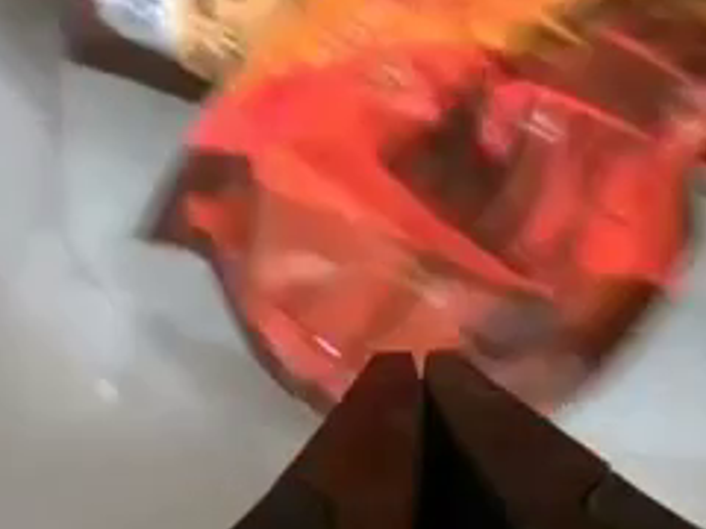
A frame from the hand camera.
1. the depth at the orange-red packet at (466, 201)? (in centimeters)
Estimated at 11.4 centimeters.
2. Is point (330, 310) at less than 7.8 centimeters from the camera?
no
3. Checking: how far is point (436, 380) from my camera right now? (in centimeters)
About 9.7 centimeters from the camera.
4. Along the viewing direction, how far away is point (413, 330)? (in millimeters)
About 127 millimeters from the camera.
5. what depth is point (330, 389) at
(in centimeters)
Close to 13.5 centimeters.
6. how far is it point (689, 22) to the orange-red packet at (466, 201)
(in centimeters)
I get 3.2 centimeters.
